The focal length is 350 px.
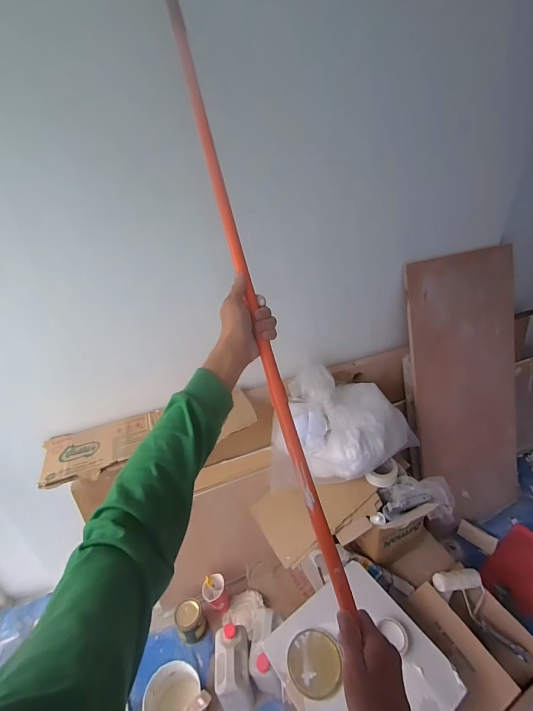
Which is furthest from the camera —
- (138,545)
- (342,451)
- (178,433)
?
(342,451)

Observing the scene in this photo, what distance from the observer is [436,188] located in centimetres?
133.2

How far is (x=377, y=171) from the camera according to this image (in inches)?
47.67

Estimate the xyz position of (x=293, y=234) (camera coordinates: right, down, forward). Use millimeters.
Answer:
(101, -444, 1273)

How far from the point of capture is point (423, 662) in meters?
1.001

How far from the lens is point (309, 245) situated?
1.279 meters

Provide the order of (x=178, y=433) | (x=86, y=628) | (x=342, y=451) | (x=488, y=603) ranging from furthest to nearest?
(x=488, y=603), (x=342, y=451), (x=178, y=433), (x=86, y=628)

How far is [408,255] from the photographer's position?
4.591ft

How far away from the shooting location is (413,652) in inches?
40.21

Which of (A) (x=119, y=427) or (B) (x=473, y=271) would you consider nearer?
(A) (x=119, y=427)

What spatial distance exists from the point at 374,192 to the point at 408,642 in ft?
4.775

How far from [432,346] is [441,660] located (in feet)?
3.533

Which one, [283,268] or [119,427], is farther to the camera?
[283,268]

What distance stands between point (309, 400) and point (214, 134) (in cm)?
92.9

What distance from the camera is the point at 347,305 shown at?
4.597 feet

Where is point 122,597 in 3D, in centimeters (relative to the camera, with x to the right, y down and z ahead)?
(-11.4, 19.2, 27.4)

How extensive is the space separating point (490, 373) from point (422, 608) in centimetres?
104.3

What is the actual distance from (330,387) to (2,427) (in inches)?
47.95

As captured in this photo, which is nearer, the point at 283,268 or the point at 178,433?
the point at 178,433

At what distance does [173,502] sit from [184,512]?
0.019m

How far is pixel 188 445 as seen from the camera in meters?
0.403

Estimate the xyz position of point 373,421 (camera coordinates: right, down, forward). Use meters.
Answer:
(0.378, 0.234, 1.221)

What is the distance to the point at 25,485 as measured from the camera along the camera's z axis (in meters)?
1.400
